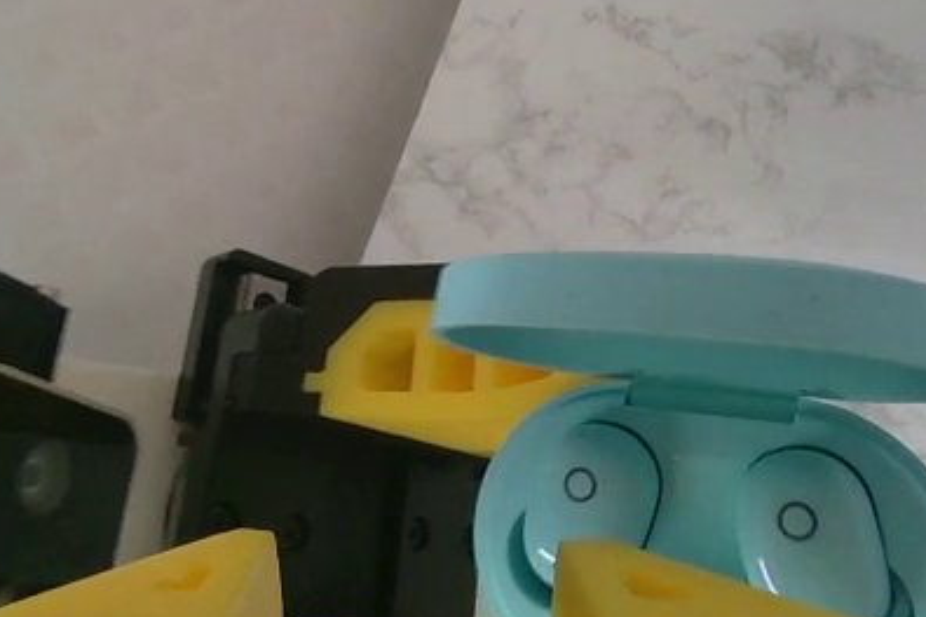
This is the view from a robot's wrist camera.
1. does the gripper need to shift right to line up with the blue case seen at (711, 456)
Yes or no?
Yes.
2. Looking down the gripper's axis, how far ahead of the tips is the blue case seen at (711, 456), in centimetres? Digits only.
2.3
